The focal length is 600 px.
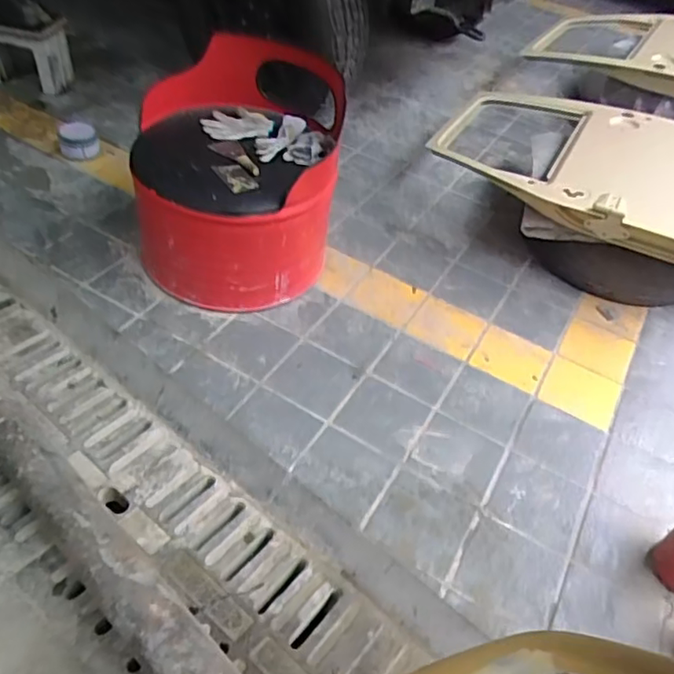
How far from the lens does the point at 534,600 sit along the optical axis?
1.237 m

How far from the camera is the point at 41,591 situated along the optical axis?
3.900 feet

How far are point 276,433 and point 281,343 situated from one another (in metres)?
0.315

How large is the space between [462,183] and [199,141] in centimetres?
109.3

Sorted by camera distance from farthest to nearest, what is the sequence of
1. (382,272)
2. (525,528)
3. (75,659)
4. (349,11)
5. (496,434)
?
(349,11) > (382,272) > (496,434) > (525,528) > (75,659)

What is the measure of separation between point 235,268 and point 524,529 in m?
0.956

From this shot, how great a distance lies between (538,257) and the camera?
1.941m

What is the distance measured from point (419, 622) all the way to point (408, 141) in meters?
2.004

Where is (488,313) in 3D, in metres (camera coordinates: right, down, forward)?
(0.466, -0.074, 1.849)

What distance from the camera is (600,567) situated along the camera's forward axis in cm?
130.1

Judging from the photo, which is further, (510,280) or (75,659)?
(510,280)

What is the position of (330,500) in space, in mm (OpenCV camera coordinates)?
(-15, 367, 1342)

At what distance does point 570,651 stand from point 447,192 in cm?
215.6

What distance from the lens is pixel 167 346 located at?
5.254 feet

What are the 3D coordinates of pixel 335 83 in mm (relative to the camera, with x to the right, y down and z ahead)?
(-6, -736, 1741)

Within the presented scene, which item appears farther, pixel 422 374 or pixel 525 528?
pixel 422 374

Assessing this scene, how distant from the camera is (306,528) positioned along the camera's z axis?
1355mm

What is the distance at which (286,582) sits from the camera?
4.184ft

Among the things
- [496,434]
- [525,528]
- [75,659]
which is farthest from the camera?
[496,434]

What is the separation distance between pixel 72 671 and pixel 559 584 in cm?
96.9

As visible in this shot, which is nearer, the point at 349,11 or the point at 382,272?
the point at 382,272

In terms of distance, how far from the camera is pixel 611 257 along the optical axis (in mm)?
1841

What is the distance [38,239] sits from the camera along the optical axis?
1850 mm
